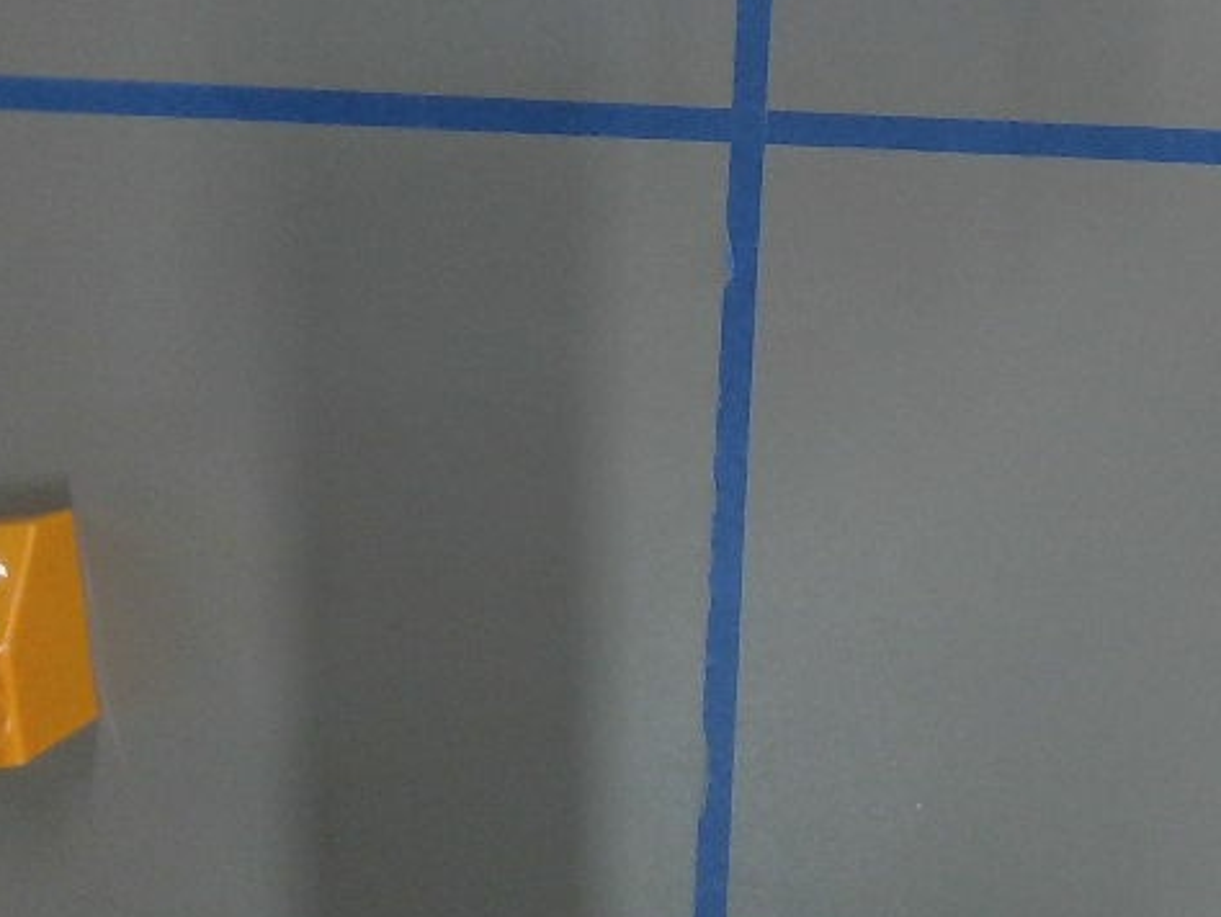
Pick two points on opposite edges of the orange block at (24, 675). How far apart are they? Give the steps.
True size ≈ 6.8 cm
Endpoints: (24, 513), (24, 766)
Size in the image = 766 − 513 = 253 px
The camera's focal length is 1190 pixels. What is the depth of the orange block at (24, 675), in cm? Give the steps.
Distance from the camera = focal length × true size / size in the image = 1190 × 6.8 / 253 = 32.0 cm
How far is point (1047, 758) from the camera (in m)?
0.355
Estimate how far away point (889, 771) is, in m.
0.355
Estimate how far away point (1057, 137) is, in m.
0.346
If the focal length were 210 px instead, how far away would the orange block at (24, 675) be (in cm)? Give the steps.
Distance from the camera = focal length × true size / size in the image = 210 × 6.8 / 253 = 5.6 cm
